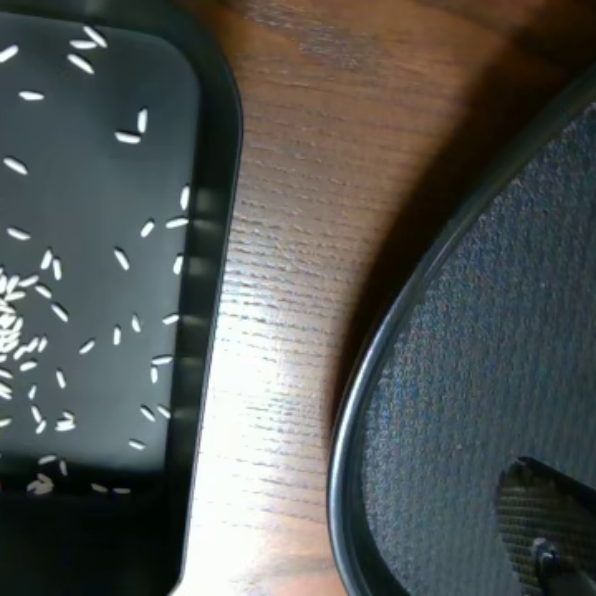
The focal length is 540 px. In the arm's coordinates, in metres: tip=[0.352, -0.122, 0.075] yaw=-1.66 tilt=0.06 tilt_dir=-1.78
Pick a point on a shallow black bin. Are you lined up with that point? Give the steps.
Shallow black bin: pixel (81, 540)
Spot straight below the gripper: (227, 286)
Error right in the image ≈ -0.054 m
Error up in the image ≈ -0.093 m
Image right, in the arm's axes = (cos(yaw), sin(yaw)) = (cos(-1.66), sin(-1.66)) = (-0.089, -0.996)
Image up, in the arm's axes = (-sin(yaw), cos(yaw)) = (0.996, -0.089)
Move = error right * image right + error up * image up = -0.054 * (-0.089, -0.996) + (-0.093) * (0.996, -0.089) = (-0.088, 0.062) m
New position = tip + move = (0.352, -0.122) + (-0.088, 0.062) = (0.264, -0.060) m
Length of the move = sqrt((-0.088)^2 + 0.062^2) = 0.108 m
Lined up (within 0.02 m)? 0.108 >= 0.02, so no
